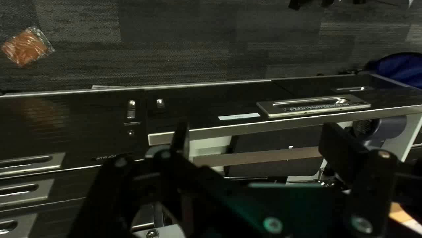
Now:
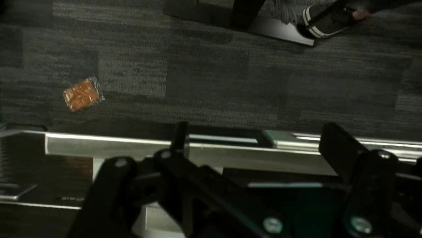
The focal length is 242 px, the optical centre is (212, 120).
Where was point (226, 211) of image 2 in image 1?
on the gripper
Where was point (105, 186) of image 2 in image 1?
on the gripper
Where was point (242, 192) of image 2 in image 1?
on the gripper
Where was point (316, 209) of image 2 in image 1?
on the gripper
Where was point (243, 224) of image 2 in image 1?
on the gripper
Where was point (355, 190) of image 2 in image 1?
on the gripper
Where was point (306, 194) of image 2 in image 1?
on the gripper
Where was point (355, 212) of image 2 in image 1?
on the gripper
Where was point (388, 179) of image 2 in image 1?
on the gripper
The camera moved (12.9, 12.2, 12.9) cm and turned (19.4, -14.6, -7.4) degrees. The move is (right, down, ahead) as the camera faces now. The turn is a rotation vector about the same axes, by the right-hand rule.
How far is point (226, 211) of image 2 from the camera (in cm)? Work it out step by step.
Same point in image 1: it moves with the camera, so can't triangulate
Depth by eye ≈ 7.5 cm
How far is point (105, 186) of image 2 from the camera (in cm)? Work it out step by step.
Same point in image 1: it moves with the camera, so can't triangulate
Depth by eye ≈ 9.1 cm
